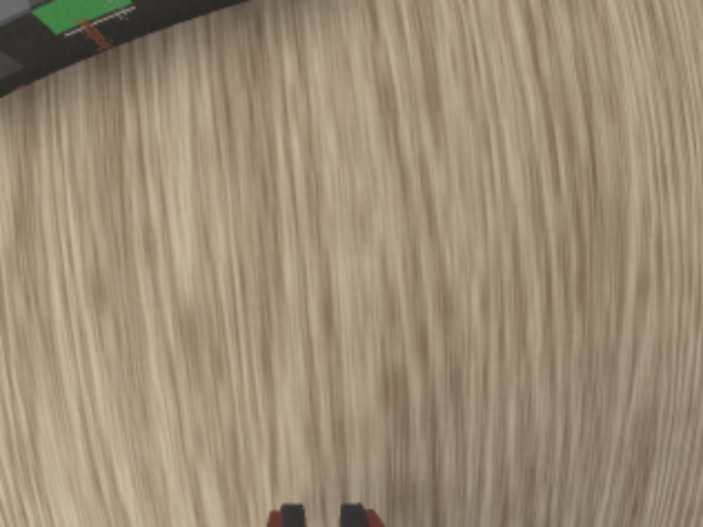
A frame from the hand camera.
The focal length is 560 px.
Question: Estimate how far from the lens the spot at pixel 265,265 is. Measure in m. Digits only.
Answer: 0.154

Question: i need the depth for the spot at pixel 561,256
Measure in m. Digits only.
Answer: 0.168

Question: If you measured straight from the spot at pixel 515,227 to the spot at pixel 561,256 with a ruler, what would you get? Measure in m. Digits only.
Answer: 0.019

Question: For the log: distance between the spot at pixel 339,10 and the spot at pixel 330,316? Measure in m. Digits only.
Answer: 0.090

Question: What's the z-distance of the spot at pixel 330,316 from the camera? Measure in m. Digits only.
Answer: 0.158

